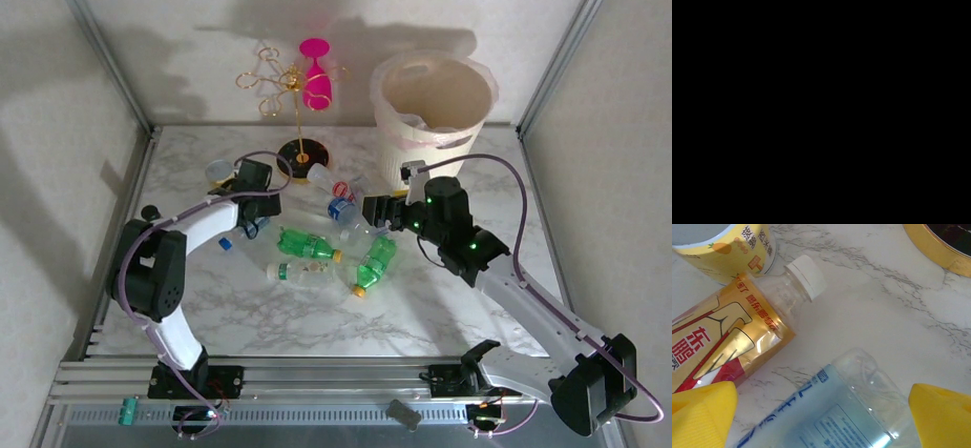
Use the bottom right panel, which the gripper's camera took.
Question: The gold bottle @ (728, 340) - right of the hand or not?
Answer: No

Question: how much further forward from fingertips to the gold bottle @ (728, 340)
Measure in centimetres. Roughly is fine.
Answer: 2 centimetres

